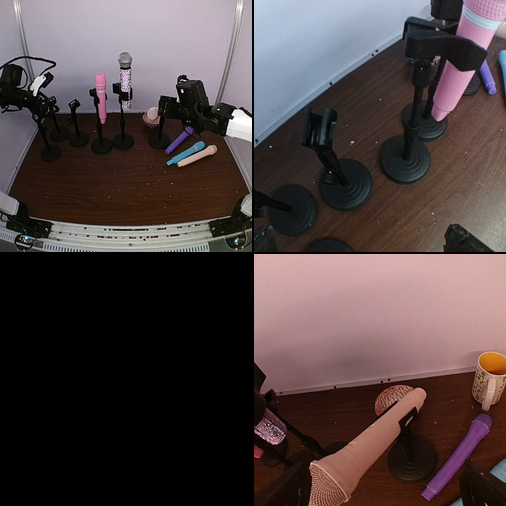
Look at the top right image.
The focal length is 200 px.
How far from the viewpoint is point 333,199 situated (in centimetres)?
38.7

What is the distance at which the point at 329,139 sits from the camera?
0.23 meters

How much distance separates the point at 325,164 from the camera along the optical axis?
10.90 inches

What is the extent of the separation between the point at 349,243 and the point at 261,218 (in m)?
0.21

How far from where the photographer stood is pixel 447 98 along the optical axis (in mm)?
238

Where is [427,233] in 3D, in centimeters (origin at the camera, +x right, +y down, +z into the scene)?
(9.8, 21.0, 36.0)

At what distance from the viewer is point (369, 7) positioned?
521mm

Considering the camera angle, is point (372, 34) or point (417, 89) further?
point (372, 34)

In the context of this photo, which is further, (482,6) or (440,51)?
(440,51)

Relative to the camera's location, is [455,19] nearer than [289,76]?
Yes

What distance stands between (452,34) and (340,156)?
355 millimetres

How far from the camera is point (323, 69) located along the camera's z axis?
546 millimetres

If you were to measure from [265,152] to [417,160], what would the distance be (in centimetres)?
37.1

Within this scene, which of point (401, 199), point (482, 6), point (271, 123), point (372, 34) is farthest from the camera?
point (372, 34)

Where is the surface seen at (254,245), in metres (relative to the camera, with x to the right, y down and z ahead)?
(-0.052, 0.051, 0.065)

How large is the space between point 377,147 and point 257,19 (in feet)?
1.25

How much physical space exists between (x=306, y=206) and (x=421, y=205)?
23.4 cm

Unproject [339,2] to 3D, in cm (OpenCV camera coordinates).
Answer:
(-9.4, -31.0, 44.1)

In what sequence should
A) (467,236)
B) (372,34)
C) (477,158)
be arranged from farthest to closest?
(372,34) > (477,158) > (467,236)

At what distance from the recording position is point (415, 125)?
0.31 meters

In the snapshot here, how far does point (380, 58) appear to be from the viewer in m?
0.62

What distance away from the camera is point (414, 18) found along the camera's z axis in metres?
0.18

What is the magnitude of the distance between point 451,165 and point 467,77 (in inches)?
10.74
